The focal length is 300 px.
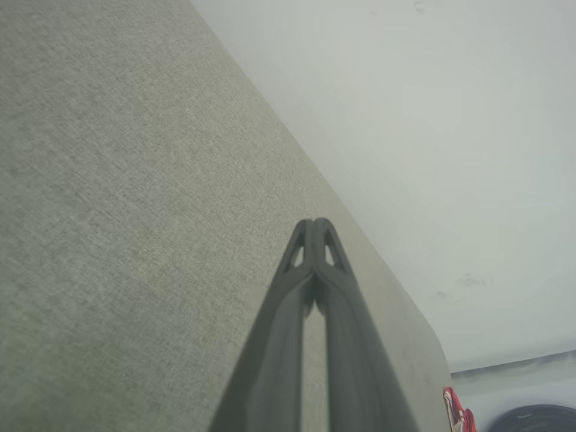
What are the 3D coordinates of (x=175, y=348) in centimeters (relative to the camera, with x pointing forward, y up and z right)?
(16.6, -7.1, -5.9)

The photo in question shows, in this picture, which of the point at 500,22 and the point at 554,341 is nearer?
the point at 500,22

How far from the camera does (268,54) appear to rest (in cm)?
57.0

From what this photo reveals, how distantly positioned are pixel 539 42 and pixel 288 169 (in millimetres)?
521

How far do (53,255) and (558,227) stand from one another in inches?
36.24

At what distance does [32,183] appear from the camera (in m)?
0.144

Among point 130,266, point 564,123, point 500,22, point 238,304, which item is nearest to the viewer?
point 130,266

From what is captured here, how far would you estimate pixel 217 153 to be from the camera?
0.246 meters

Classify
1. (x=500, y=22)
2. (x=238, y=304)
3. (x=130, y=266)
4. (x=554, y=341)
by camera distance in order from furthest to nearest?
1. (x=554, y=341)
2. (x=500, y=22)
3. (x=238, y=304)
4. (x=130, y=266)

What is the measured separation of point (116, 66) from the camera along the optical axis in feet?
0.668

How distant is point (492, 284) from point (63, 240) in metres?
0.980

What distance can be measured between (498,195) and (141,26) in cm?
73.6

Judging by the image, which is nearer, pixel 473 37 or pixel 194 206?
pixel 194 206

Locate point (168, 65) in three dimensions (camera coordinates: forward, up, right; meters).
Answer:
(0.245, 0.122, -0.096)

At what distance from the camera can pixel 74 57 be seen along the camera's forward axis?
18.2 centimetres

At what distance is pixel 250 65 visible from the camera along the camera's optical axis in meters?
0.590

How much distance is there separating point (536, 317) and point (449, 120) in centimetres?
75.3

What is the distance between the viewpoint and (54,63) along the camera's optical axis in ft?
0.562

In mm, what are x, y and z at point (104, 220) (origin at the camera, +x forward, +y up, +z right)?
(161, -2, -93)

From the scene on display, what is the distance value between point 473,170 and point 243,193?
58.4 centimetres

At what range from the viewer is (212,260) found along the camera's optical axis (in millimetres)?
202

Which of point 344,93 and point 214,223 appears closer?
point 214,223

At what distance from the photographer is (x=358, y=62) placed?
540mm
